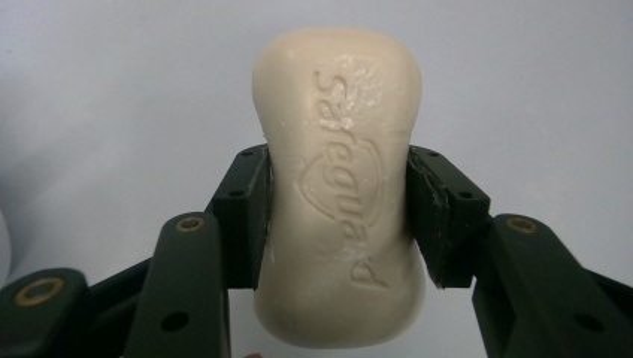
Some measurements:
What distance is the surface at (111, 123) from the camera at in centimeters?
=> Somewhere near 16.1 cm.
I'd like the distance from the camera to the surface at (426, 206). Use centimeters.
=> It's roughly 8.9 cm from the lens.
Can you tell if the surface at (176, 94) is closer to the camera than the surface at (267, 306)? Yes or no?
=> no
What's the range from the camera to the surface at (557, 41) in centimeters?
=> Roughly 20.9 cm from the viewpoint.
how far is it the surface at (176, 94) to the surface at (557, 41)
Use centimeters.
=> Estimated: 23.8 cm.
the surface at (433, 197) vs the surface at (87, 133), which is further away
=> The surface at (87, 133) is further.
